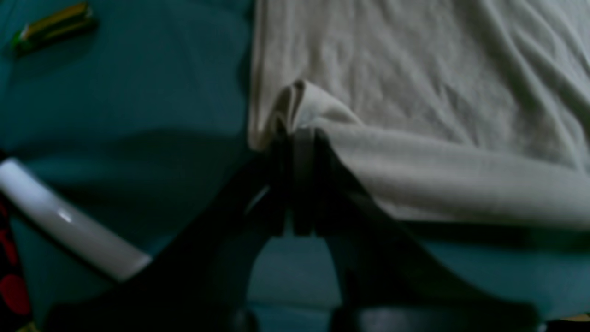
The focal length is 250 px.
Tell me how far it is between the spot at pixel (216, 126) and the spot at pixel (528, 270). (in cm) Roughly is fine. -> Roughly 23 cm
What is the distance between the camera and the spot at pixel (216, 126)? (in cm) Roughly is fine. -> Roughly 15 cm
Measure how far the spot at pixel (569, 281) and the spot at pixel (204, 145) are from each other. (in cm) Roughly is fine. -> Roughly 26 cm
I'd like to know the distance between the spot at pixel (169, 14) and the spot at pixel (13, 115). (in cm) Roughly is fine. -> Roughly 11 cm
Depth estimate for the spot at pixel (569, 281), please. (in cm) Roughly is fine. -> Roughly 17 cm
